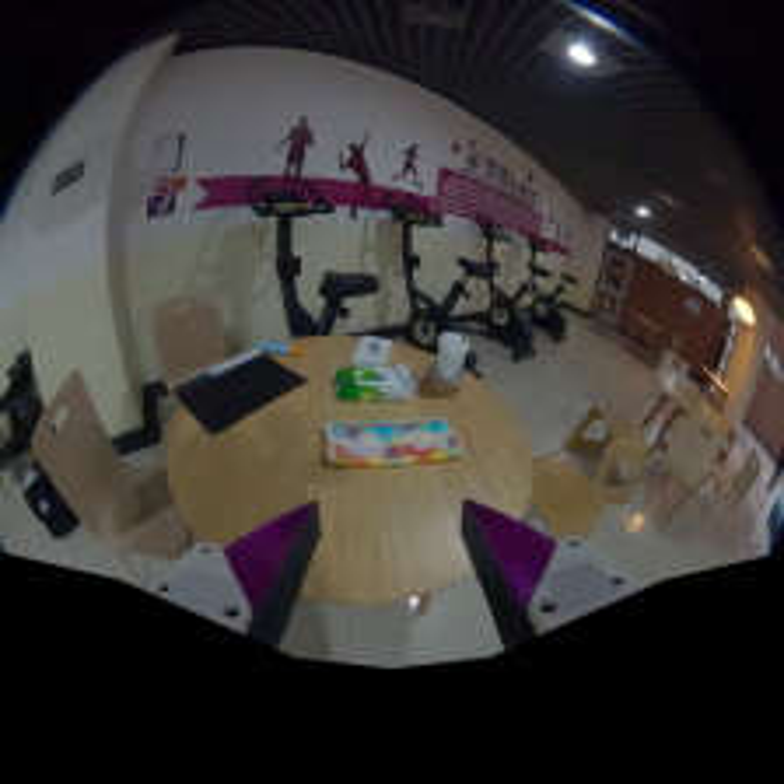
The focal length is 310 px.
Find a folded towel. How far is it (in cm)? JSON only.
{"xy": [390, 442], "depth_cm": 64.7}
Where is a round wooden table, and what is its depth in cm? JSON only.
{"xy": [281, 491], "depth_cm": 50.9}
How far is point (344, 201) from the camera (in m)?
2.083
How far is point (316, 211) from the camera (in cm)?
152.9
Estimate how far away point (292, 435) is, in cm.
64.1
